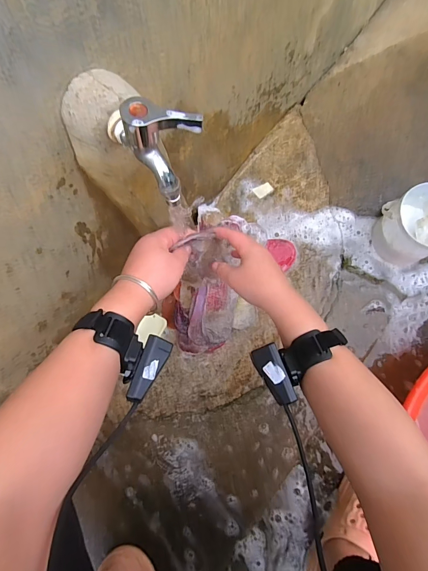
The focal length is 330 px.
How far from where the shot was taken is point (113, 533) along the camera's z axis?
61.5 cm

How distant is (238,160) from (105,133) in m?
0.449

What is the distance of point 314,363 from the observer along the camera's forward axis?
1.139ft

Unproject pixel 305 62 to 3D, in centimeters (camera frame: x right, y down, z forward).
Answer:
(19.4, -46.8, 69.0)

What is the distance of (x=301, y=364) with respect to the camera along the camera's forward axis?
35.9 centimetres

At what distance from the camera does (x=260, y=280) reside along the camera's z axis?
0.397 m

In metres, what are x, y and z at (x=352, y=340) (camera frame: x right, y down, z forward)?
(0.285, 0.112, 0.659)

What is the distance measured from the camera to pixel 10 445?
0.785 feet

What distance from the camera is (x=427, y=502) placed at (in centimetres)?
25.4

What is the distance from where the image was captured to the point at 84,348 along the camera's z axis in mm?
306

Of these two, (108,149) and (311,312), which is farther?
(311,312)

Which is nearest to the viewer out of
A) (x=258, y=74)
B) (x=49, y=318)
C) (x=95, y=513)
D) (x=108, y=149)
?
(x=108, y=149)

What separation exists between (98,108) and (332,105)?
680 millimetres

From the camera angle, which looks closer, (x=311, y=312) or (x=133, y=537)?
(x=311, y=312)

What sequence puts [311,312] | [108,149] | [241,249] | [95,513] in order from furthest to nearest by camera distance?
1. [95,513]
2. [241,249]
3. [311,312]
4. [108,149]

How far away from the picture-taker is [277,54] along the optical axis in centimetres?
57.9

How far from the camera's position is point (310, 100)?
2.607 ft

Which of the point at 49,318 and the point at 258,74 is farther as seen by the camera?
the point at 258,74

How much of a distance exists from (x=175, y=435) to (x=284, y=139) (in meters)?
0.689

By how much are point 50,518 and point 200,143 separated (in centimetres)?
51.6

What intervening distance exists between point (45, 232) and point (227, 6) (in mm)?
346

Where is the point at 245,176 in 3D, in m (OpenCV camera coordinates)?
(0.073, -0.246, 0.745)

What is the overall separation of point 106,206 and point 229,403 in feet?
1.415
